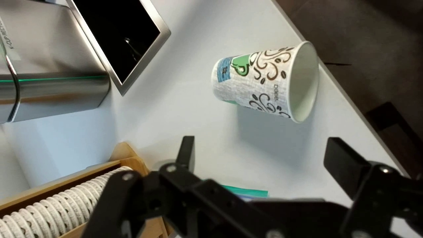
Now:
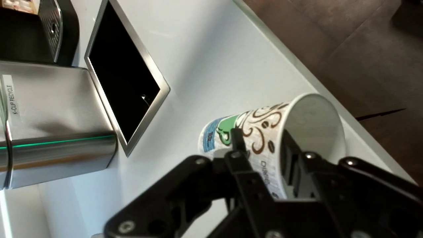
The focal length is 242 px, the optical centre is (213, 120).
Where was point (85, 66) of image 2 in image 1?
[65, 4]
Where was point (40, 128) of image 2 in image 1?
[39, 64]
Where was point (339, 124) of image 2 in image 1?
[317, 66]
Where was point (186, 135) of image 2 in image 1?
[186, 75]
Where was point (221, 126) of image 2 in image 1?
[235, 62]
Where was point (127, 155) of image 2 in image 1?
[122, 94]
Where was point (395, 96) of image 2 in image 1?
[344, 54]
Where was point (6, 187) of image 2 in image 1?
[10, 119]
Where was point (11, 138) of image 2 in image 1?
[15, 72]
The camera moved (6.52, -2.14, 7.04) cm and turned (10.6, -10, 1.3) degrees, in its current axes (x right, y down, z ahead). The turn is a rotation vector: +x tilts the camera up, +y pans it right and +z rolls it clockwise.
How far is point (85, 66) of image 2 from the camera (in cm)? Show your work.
Match in image 1: (65, 4)
Lens distortion: small
With the camera's turn undone = (65, 4) rotated by (-10.6, 10, -1.3) degrees = (123, 64)
Disparity in x = 123 − 85 = 38 px
Pixels from centre = 123 − 213 = -90 px
Depth = (focal length × move right − pixels from centre × move ahead) ÷ disparity = (242 × 6.52 − (-90) × 7.04) ÷ 38 = (1577.84 − (-633.6)) ÷ 38 = 2211.44 ÷ 38 = 58.2 cm
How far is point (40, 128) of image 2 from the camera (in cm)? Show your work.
Match in image 1: (39, 64)
Lens distortion: small
With the camera's turn undone = (39, 64) rotated by (-10.6, 10, -1.3) degrees = (99, 116)
Disparity in x = 99 − 40 = 59 px
Pixels from centre = 99 − 213 = -114 px
Depth = (focal length × move right − pixels from centre × move ahead) ÷ disparity = (242 × 6.52 − (-114) × 7.04) ÷ 59 = (1577.84 − (-802.56)) ÷ 59 = 2380.4 ÷ 59 = 40.3 cm
